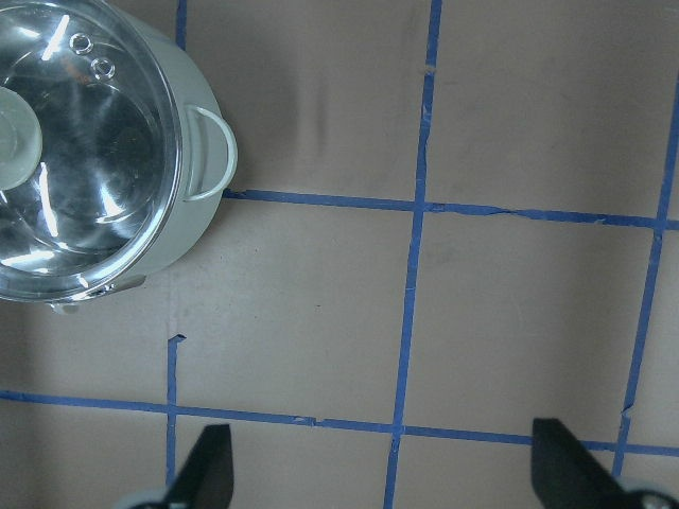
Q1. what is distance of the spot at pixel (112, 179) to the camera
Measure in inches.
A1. Approximately 18.2 inches

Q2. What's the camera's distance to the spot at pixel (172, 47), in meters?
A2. Approximately 0.411 meters

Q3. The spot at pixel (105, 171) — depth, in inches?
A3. Approximately 18.1 inches

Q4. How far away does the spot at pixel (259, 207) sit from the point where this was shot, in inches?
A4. Approximately 19.6 inches

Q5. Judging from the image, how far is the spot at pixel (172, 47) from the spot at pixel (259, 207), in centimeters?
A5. Approximately 16.3 centimeters

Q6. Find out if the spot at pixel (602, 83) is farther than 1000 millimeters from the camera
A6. Nope

